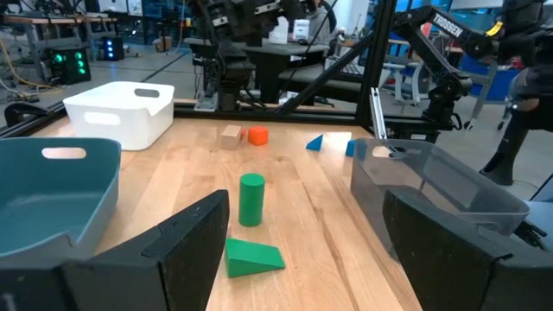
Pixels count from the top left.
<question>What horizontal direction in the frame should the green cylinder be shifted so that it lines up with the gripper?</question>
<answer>right</answer>
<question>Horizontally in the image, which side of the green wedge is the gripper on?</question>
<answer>right</answer>
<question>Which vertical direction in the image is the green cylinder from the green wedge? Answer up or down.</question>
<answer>up</answer>
